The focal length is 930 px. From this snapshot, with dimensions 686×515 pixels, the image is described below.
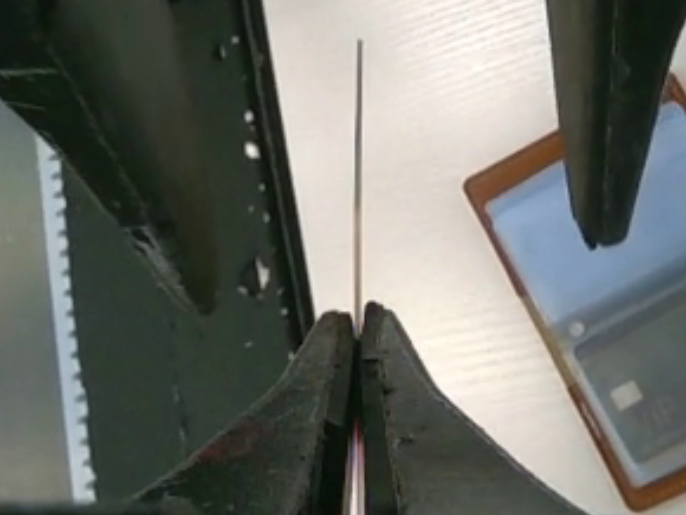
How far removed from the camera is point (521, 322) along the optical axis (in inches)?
16.04

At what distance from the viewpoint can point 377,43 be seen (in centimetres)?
45.5

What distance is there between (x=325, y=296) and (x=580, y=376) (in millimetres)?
126

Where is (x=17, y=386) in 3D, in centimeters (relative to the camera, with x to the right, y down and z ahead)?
(-16.9, 6.7, 49.5)

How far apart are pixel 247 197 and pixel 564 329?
0.170m

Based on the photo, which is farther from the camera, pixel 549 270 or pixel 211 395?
pixel 211 395

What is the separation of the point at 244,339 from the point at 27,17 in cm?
36.1

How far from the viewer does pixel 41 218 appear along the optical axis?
507 millimetres

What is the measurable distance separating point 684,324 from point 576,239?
5.7 centimetres

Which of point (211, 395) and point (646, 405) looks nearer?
point (646, 405)

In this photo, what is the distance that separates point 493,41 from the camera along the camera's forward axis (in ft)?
1.422

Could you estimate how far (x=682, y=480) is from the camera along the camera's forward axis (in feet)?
1.213

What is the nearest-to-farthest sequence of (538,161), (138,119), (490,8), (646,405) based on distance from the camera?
(138,119)
(646,405)
(538,161)
(490,8)

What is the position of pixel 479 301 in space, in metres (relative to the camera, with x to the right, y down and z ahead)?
(0.061, 0.019, 0.416)

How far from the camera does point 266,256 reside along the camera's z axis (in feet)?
1.495

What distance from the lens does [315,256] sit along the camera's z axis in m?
0.448

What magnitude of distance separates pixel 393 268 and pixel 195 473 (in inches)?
13.78

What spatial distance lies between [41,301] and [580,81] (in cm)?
42.6

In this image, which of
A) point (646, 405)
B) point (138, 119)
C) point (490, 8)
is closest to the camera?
point (138, 119)

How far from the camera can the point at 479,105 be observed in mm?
431

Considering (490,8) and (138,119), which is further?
(490,8)

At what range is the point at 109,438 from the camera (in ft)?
1.531

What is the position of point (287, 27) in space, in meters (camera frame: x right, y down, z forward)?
(-0.028, -0.119, 0.475)
